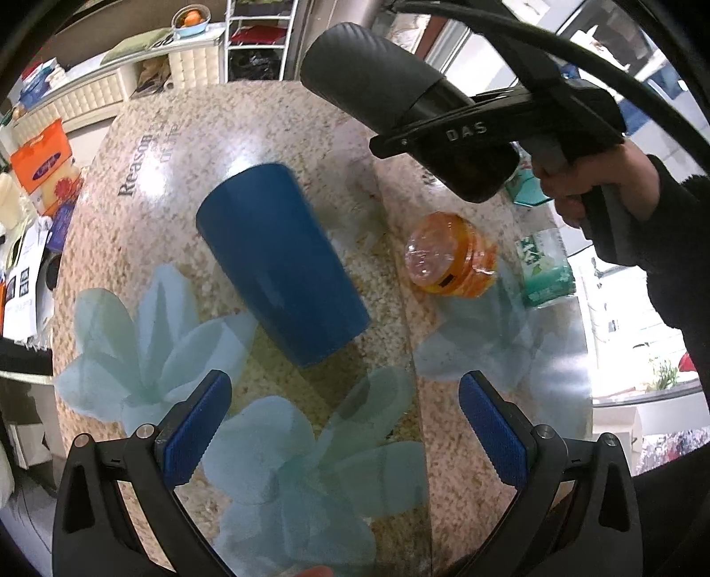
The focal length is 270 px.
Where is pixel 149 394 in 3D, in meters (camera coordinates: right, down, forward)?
(-0.142, 0.071, 0.146)

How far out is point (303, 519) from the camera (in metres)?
0.149

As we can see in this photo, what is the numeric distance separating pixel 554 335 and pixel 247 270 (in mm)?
336

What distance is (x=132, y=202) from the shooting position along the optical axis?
17.6 cm

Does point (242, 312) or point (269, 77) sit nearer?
point (242, 312)

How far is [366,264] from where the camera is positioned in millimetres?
217

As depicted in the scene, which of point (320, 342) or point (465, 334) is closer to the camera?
point (320, 342)

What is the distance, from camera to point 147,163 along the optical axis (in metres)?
0.188

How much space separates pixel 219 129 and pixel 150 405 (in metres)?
0.258

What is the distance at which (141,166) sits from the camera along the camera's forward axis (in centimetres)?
18.5

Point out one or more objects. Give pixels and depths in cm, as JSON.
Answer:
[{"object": "blue cup", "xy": [280, 262], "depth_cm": 13.5}, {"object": "round table", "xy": [186, 147], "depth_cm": 20.3}, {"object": "orange plastic-wrapped jar", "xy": [448, 252], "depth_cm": 17.2}, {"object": "green-and-white packet", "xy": [545, 266], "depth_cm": 22.2}]

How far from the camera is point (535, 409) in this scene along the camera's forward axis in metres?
0.227

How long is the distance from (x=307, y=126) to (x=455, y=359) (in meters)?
0.269

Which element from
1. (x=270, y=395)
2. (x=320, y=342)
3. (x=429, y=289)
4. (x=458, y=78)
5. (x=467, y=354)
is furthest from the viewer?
(x=458, y=78)

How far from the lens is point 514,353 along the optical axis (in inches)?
9.30

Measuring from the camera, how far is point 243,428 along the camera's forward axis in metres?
0.160

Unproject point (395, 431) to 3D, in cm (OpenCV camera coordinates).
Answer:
(3.5, 10.4, 18.6)

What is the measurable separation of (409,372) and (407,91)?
20.3cm
